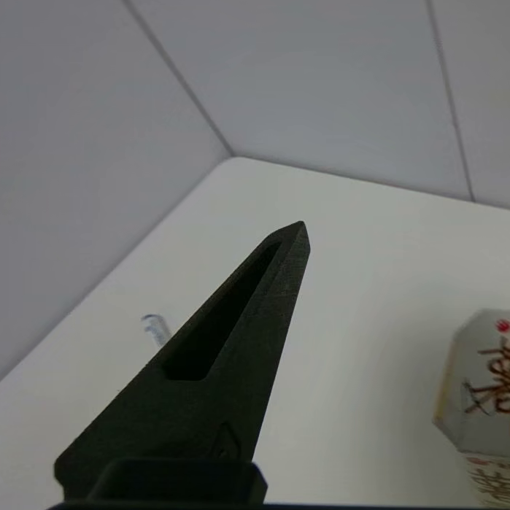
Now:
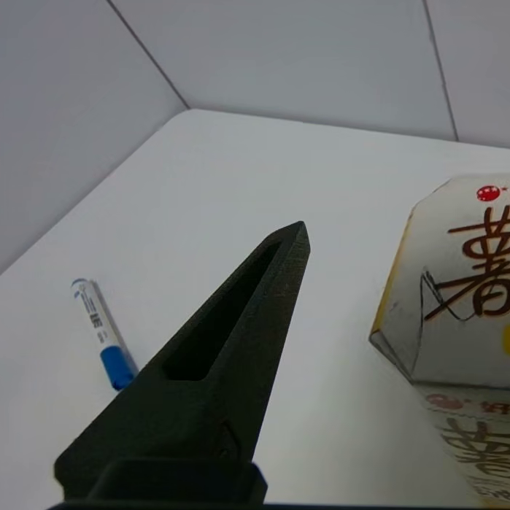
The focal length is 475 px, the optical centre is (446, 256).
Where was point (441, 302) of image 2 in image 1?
[475, 401]
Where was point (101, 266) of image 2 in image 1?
[165, 302]
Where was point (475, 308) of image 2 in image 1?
[495, 407]
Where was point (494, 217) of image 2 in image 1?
[507, 345]
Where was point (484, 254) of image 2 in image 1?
[500, 371]
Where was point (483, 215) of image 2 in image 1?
[500, 343]
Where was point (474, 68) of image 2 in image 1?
[490, 148]
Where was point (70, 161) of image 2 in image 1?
[136, 206]
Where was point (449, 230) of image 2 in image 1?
[479, 352]
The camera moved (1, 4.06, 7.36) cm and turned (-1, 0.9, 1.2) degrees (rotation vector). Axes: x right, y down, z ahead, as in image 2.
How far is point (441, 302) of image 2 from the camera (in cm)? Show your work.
Match in image 1: (475, 401)
Lens distortion: small
With the camera's turn undone = (475, 401) rotated by (1, -0.9, -1.2) degrees = (470, 391)
Parallax in y = 391 - 302 = 89 px
Pixels from centre = 391 - 256 = 135 px
Depth = (focal length · move down - pixels from centre · move ahead) / parallax = (475 · 4.06 - 135 · 7.36) / 89 = (1928.5 - 993.6) / 89 = 934.9 / 89 = 10.5 cm
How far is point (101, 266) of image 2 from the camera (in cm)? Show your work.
Match in image 1: (165, 302)
Lens distortion: small
With the camera's turn undone = (165, 302) rotated by (1, -0.9, -1.2) degrees = (156, 300)
Parallax in x = 156 - 101 = 55 px
Pixels from centre = 156 - 446 = -290 px
Depth = (focal length · move right - pixels from centre · move ahead) / parallax = (475 · 1 - (-290) · 7.36) / 55 = (475 - (-2134.4)) / 55 = 2609.4 / 55 = 47.4 cm
